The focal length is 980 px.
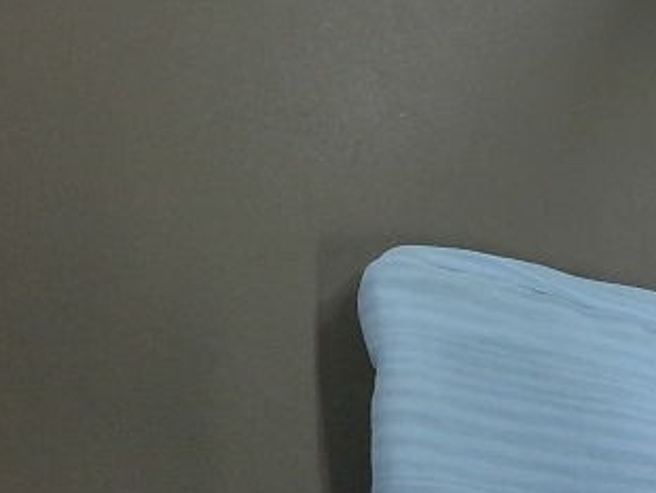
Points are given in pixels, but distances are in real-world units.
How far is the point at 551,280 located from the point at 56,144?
147mm

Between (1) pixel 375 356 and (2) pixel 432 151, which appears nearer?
(1) pixel 375 356

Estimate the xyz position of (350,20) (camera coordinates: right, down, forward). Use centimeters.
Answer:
(0.7, -7.2, 31.1)

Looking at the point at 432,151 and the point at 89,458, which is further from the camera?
the point at 432,151

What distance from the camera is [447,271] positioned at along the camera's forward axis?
281 millimetres

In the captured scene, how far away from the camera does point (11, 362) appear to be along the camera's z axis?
0.23 m

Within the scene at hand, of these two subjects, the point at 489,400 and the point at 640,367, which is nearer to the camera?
the point at 489,400

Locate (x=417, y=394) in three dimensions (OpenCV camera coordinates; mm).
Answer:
(24, 39, 262)

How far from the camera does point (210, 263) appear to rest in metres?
0.26

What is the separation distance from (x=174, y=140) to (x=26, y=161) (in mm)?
39

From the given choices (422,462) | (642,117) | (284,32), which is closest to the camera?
(422,462)

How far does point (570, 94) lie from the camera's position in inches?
13.22

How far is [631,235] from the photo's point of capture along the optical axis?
1.059 feet

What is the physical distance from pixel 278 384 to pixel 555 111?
14.2cm

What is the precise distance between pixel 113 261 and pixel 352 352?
2.64 inches

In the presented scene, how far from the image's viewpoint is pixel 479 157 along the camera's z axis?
31.1cm

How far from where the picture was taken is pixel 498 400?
0.910 ft

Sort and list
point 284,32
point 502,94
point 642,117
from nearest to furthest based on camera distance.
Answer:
point 284,32
point 502,94
point 642,117

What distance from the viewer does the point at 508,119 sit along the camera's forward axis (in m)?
0.32

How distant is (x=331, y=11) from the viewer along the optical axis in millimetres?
309

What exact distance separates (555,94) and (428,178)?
0.218 ft

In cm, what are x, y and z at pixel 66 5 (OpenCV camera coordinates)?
(-7.2, -6.7, 27.5)

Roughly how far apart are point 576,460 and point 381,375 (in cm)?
6.7
